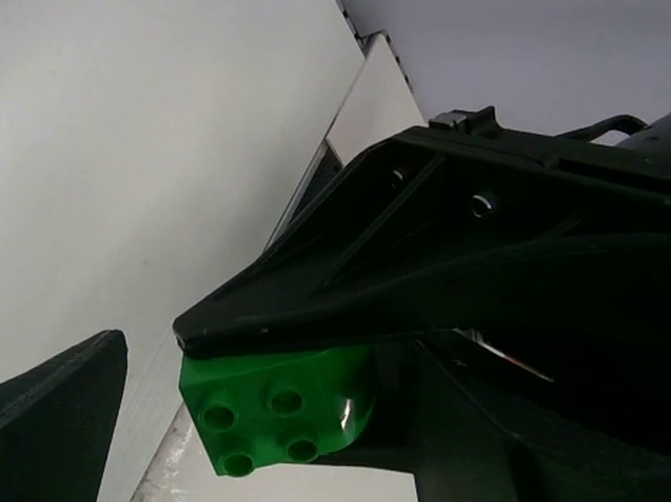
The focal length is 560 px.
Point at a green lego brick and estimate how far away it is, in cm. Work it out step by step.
Position in the image: (263, 411)
Opposite edges: (192, 418), (371, 406)
Size in pixels = sqrt((371 - 192)^2 + (418 - 406)^2) = 179 px
Physical size ≈ 4.5 cm
Depth = focal length * physical size / size in pixels = 560 * 4.5 / 179 = 14.1 cm
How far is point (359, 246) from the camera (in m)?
0.132
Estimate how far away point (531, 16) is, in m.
0.571
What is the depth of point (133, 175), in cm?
39.7
